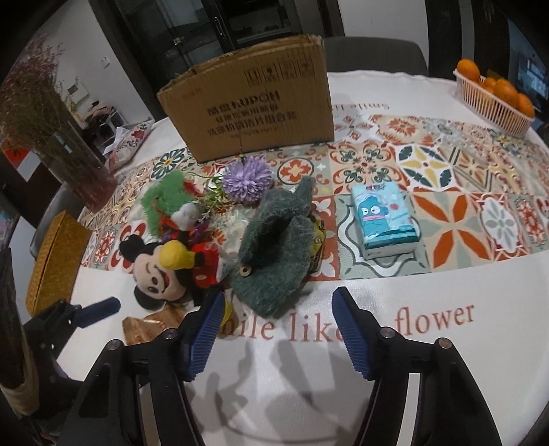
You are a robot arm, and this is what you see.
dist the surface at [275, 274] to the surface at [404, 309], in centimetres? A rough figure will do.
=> 12 cm
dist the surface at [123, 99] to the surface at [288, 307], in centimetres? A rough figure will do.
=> 206 cm
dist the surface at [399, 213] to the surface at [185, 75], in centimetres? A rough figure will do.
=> 40 cm
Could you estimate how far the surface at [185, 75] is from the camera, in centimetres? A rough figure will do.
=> 27 cm
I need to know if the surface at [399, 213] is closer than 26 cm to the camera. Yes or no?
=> yes
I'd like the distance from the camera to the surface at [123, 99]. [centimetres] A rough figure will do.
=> 115 cm
